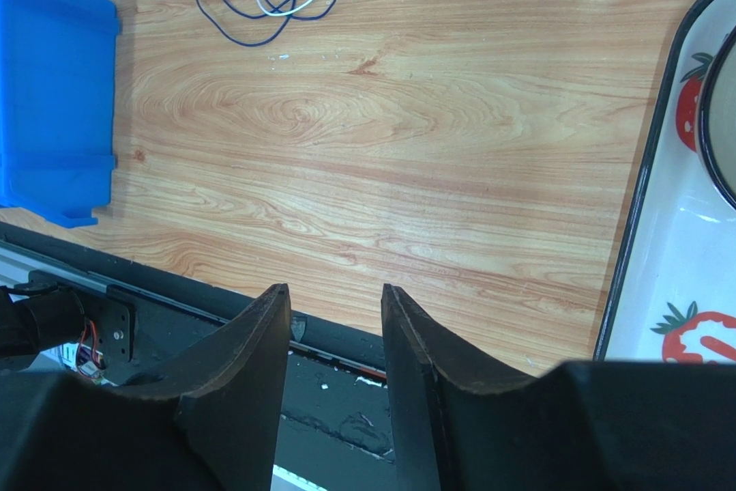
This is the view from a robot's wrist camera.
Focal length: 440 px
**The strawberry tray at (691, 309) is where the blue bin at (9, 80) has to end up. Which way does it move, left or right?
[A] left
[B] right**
[B] right

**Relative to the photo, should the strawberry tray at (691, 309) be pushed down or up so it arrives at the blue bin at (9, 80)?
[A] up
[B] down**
[A] up

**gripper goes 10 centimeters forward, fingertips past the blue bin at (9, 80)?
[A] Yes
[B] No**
[B] No

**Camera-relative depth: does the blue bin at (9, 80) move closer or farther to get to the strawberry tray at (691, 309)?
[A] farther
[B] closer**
[B] closer

